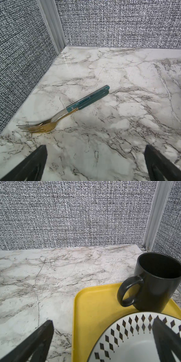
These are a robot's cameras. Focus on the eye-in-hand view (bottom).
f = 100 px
Tell me the horizontal and vertical moves to align the end effector with the patterned plate at x=126, y=337.
(A) left: 0.038 metres, then up: 0.082 metres
(B) left: 0.038 metres, then down: 0.082 metres
(C) right: 0.038 metres, then up: 0.082 metres
(D) right: 0.038 metres, then down: 0.082 metres
Answer:
D
how much to nudge the hand left or right for the black mug at x=157, y=282
(A) right: 0.090 metres
(B) left: 0.090 metres
Answer:
A
hmm, the yellow tray at x=95, y=306... left of my hand or right?
(A) left
(B) right
Answer:
A
How far ahead of the fingertips, along the approach axis, is the yellow tray at x=95, y=306?
(A) 0.105 metres
(B) 0.155 metres
Answer:
A
